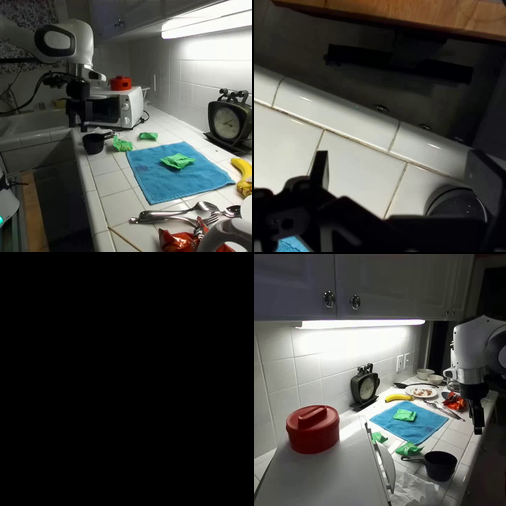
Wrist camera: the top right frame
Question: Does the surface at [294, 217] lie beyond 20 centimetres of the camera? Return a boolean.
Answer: False

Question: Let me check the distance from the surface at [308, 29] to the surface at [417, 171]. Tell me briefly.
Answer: Roughly 80.0 centimetres in a straight line.

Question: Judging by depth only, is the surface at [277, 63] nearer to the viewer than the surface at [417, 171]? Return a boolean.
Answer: False

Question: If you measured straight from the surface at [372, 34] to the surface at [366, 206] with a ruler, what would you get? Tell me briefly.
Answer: 75.5 centimetres or so.

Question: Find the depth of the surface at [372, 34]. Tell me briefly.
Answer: About 94.1 centimetres from the camera.

